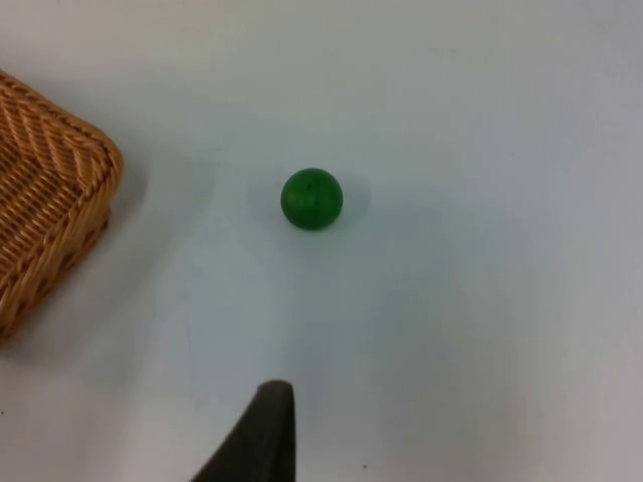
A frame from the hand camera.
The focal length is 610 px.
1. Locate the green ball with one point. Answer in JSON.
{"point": [311, 200]}
